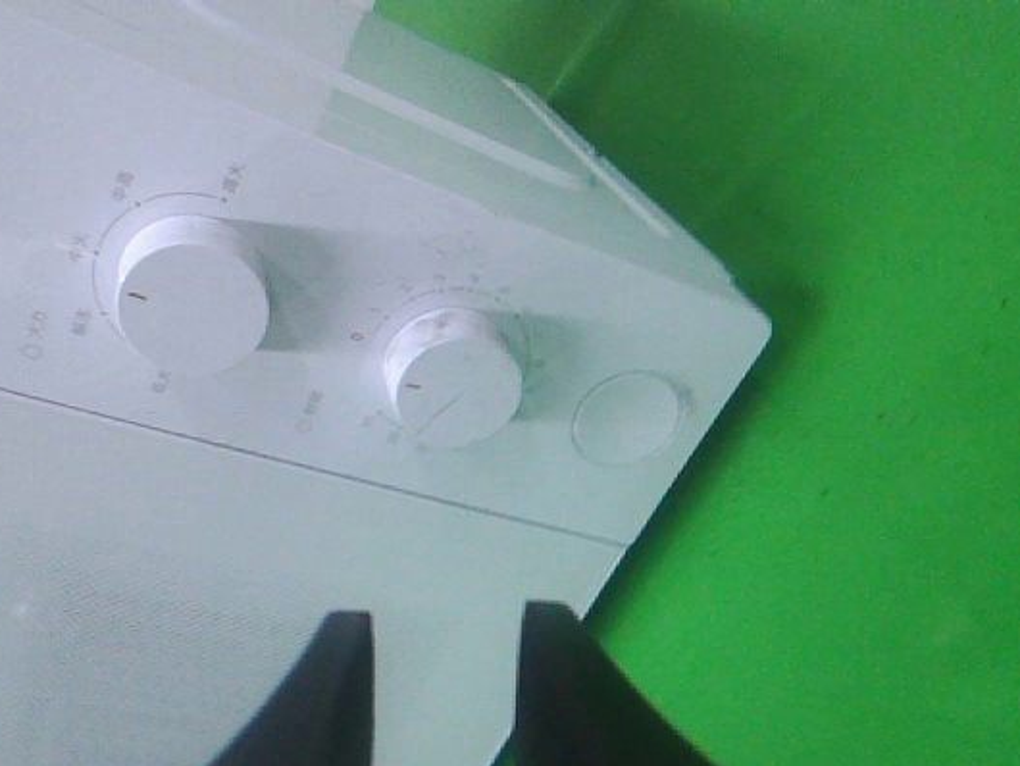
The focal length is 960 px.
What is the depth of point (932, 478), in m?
0.245
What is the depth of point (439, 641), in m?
0.336
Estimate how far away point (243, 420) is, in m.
0.273
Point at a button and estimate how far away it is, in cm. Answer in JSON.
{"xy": [624, 420], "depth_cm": 29.3}
